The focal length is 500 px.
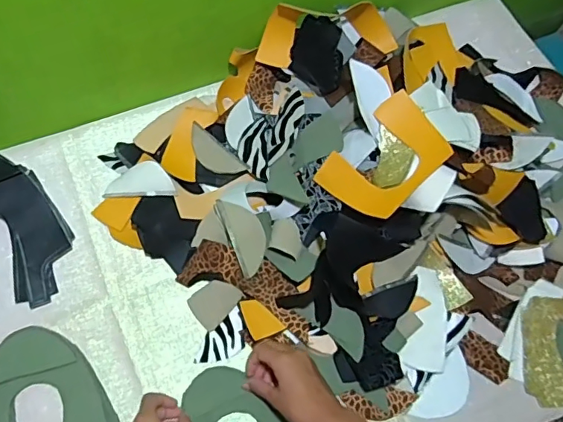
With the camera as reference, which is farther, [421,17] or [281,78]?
[421,17]

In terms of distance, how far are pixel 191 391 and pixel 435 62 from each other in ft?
1.782

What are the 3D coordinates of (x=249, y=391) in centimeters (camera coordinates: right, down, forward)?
(-4.1, 21.7, 61.5)

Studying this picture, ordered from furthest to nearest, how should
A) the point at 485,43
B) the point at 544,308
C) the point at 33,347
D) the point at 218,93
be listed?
1. the point at 485,43
2. the point at 218,93
3. the point at 544,308
4. the point at 33,347

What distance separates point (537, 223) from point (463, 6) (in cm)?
40.4

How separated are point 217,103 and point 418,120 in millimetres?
295

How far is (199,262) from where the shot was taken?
0.645 meters

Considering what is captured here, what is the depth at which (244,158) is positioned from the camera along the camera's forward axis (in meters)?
0.723

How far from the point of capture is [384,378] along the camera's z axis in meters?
0.602

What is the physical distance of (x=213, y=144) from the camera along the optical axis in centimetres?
72.3

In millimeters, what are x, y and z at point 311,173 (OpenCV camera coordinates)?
(40, -53, 702)

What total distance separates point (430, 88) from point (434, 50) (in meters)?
0.063

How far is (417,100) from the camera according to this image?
26.78 inches

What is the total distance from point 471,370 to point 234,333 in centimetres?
29.7

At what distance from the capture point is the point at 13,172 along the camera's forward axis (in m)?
0.631

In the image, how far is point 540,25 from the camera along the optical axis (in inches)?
39.61

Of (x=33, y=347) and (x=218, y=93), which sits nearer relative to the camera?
(x=33, y=347)

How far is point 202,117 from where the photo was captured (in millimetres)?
738

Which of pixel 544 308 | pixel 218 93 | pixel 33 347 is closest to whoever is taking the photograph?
pixel 33 347

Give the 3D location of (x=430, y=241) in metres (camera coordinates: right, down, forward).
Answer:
(0.191, 0.039, 0.688)

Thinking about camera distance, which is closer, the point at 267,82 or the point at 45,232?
the point at 45,232

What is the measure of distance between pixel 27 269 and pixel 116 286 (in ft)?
0.385

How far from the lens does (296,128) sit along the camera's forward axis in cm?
70.9
